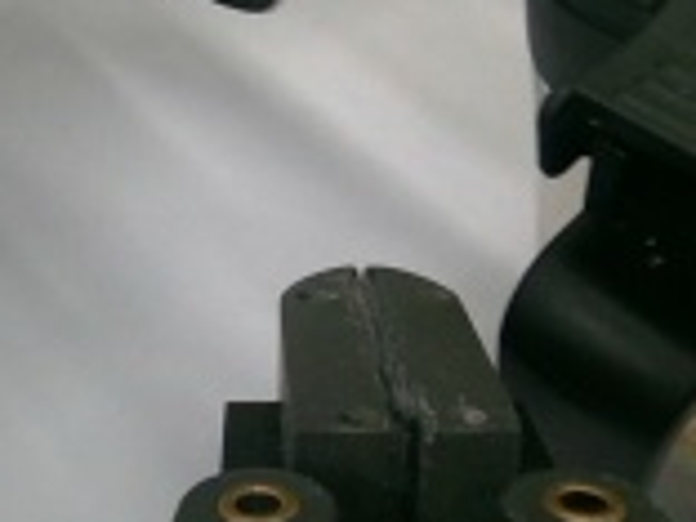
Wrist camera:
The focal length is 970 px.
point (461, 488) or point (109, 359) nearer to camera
point (461, 488)
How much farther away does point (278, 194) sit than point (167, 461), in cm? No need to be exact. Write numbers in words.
three centimetres
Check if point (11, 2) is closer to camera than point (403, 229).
nope
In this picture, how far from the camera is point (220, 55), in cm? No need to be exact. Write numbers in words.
twenty-two centimetres
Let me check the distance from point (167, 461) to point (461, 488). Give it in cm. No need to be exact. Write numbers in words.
ten centimetres
